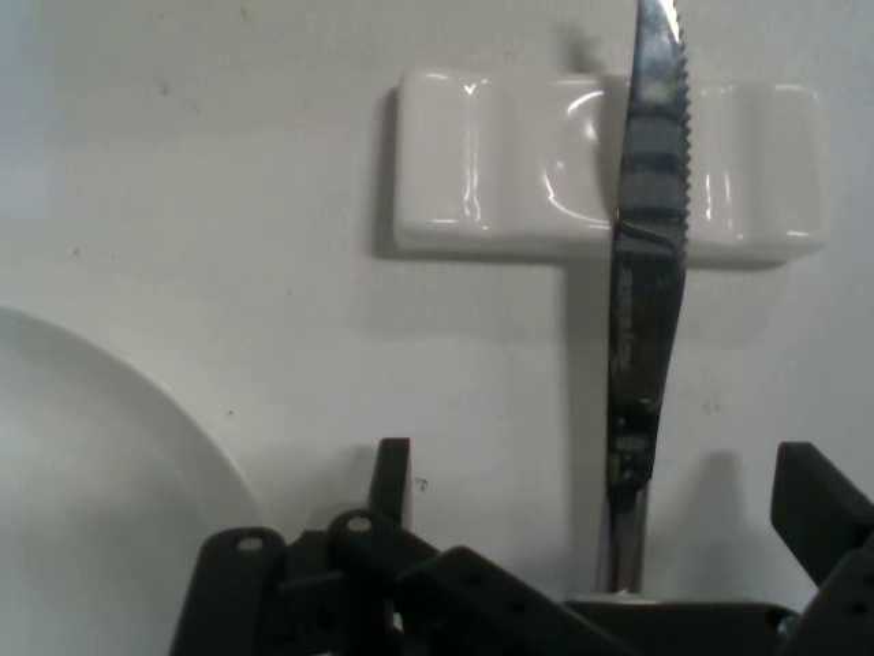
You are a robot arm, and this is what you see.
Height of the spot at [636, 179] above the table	0.019 m
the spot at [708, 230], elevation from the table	0.015 m
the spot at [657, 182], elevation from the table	0.020 m
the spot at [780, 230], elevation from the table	0.016 m
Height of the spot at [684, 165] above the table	0.019 m
